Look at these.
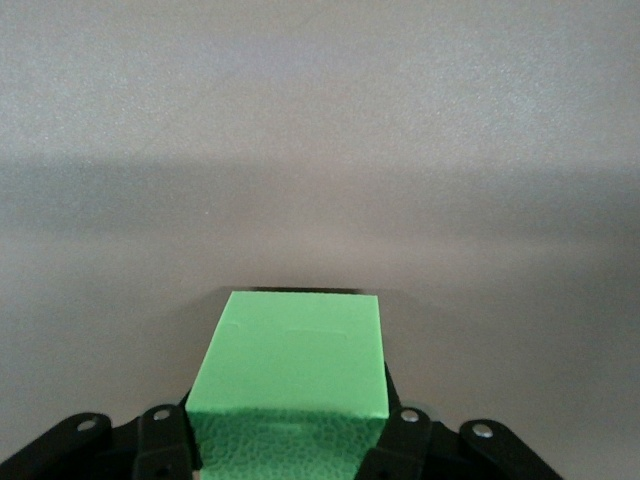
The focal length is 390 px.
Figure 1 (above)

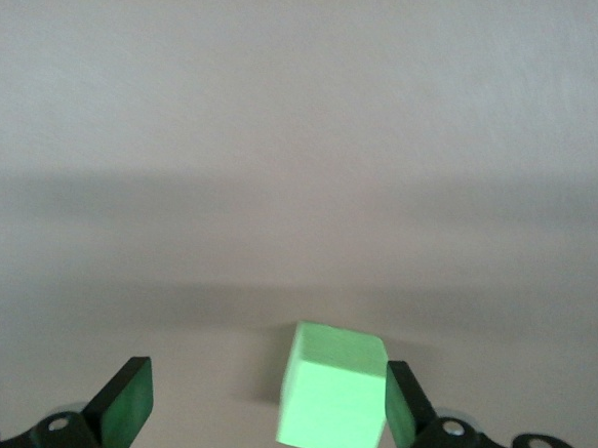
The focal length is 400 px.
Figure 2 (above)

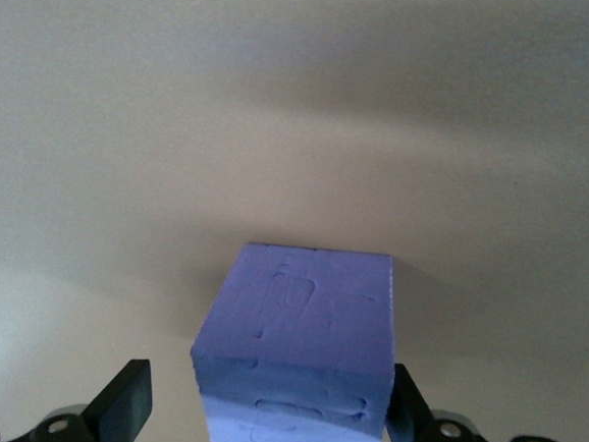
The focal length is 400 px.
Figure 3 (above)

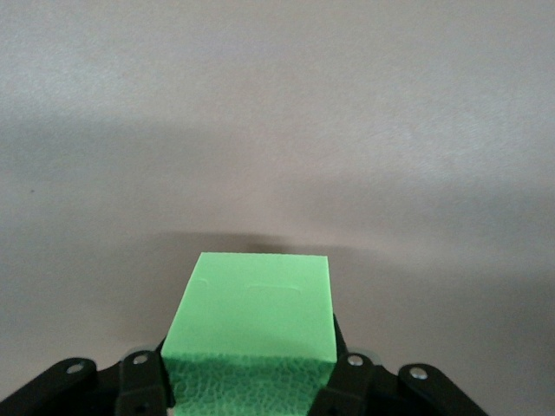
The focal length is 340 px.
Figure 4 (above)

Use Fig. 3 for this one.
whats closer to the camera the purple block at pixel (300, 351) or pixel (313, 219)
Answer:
The purple block at pixel (300, 351)
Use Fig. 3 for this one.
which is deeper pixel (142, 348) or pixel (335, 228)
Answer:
Pixel (142, 348)
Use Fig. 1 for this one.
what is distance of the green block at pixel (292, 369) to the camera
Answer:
0.122 meters
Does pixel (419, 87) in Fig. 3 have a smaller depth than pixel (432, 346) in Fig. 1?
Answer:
Yes
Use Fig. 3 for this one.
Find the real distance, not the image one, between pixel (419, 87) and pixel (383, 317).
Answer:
0.073 meters
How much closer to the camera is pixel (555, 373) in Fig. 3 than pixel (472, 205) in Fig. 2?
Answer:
0.097 meters
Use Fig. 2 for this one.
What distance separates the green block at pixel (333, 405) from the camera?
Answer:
0.234 meters
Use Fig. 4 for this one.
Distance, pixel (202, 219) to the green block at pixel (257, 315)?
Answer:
0.090 meters
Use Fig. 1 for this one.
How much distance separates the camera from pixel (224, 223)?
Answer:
0.162 meters
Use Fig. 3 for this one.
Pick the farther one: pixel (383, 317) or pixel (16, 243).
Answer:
Pixel (16, 243)
